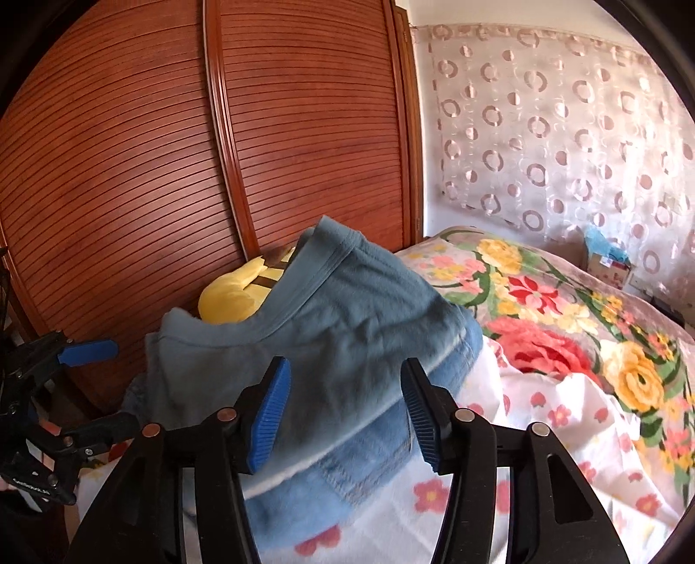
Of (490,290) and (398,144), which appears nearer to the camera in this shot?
(490,290)

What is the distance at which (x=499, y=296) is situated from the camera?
75.1cm

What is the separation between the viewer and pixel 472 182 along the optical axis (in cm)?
164.0

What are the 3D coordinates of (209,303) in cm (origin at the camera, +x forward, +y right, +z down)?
(56.4, -30.2, 0.7)

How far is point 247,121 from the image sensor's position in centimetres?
59.8

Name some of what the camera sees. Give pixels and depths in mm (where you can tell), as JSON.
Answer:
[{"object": "cardboard box", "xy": [608, 264]}, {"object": "bright floral blanket", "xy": [542, 313], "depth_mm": 669}, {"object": "yellow plush toy", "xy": [234, 295], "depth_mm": 545}, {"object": "slatted wooden wardrobe", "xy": [303, 129], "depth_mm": 716}]

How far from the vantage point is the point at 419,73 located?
1.45 m

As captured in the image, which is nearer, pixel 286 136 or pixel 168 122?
pixel 168 122

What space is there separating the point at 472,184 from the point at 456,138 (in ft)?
1.16

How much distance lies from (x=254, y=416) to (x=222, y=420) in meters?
0.01

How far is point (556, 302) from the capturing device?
0.70 meters

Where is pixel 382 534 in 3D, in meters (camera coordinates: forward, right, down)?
(0.153, 0.029, 0.182)

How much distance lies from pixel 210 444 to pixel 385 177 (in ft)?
3.61

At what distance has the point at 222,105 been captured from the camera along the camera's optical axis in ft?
1.73

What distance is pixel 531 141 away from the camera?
3.773ft

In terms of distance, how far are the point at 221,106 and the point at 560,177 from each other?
171.3 cm

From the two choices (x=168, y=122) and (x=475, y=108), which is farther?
(x=475, y=108)

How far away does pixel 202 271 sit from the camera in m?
0.71
